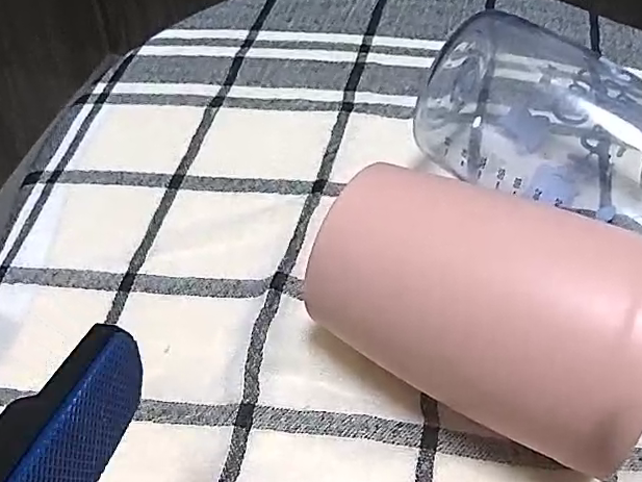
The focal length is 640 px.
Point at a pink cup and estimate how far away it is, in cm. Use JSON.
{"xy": [542, 322], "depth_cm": 15.5}
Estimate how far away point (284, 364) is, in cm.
20.4
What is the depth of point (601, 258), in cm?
16.1
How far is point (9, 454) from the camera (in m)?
0.067
